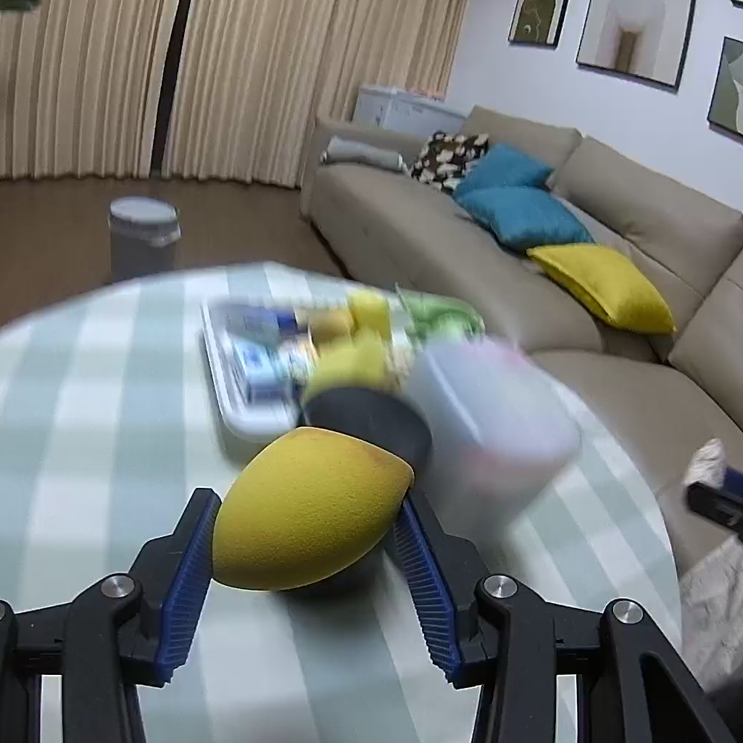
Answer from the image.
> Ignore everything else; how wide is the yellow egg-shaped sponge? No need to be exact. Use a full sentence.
Measured across, the yellow egg-shaped sponge comes to 37 millimeters.
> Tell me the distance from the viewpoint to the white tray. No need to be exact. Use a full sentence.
The camera is separated from the white tray by 342 millimeters.
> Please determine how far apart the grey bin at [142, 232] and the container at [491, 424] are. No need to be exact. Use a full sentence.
The estimated distance from the container to the grey bin is 1177 millimeters.
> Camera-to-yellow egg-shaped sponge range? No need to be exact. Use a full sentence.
The yellow egg-shaped sponge appears at a camera distance of 99 millimeters.
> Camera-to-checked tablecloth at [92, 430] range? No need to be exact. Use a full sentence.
Looking through the camera, the checked tablecloth is about 311 millimeters away.
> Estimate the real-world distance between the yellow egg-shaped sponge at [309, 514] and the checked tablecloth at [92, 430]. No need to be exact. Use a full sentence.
The straight-line distance between the yellow egg-shaped sponge and the checked tablecloth is 268 millimeters.
